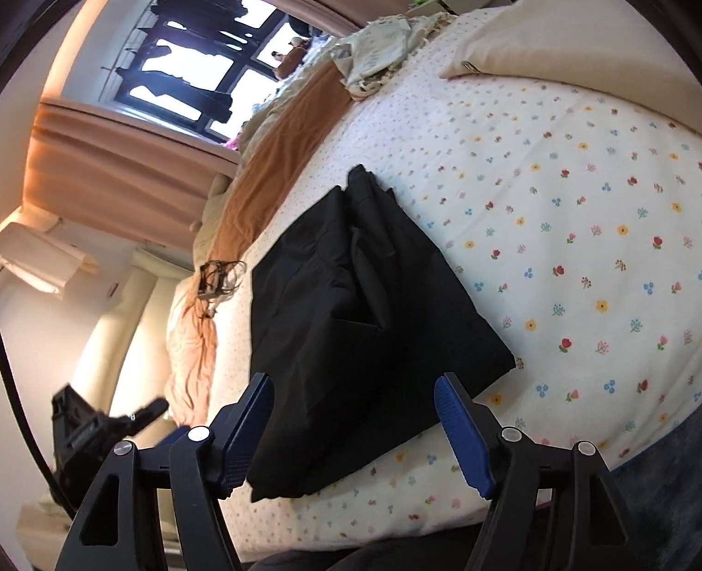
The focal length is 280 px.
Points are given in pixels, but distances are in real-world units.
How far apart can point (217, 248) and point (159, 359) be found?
80.0 cm

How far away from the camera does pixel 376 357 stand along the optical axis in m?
0.179

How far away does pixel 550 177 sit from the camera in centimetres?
15.9

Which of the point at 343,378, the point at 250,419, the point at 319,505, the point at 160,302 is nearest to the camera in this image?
the point at 250,419

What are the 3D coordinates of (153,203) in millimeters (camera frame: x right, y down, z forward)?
(-1350, -593, 1555)

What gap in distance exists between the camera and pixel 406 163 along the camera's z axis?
0.336 meters

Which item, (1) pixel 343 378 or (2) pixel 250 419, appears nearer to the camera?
(2) pixel 250 419

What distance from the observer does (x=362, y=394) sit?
0.185m

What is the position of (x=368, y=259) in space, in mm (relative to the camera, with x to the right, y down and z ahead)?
(14, -21, 227)

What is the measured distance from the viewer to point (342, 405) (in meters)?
0.183

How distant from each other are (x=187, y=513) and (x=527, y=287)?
0.192m

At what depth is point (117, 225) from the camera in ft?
5.015

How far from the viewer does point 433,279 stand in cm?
20.2

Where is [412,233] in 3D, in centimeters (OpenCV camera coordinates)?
(5.3, -4.5, 24.0)

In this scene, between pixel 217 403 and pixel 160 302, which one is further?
pixel 160 302

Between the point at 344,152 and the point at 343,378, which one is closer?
the point at 343,378

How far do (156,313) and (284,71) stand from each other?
6.687 feet

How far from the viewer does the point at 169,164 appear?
143.0 cm

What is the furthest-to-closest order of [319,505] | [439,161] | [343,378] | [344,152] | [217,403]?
[217,403] > [344,152] > [439,161] > [319,505] > [343,378]

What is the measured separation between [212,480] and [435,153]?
13.23 inches

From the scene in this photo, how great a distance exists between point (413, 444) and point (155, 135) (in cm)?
194.0

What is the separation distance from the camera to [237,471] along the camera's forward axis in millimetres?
67

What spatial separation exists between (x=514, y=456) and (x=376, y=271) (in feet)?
0.564
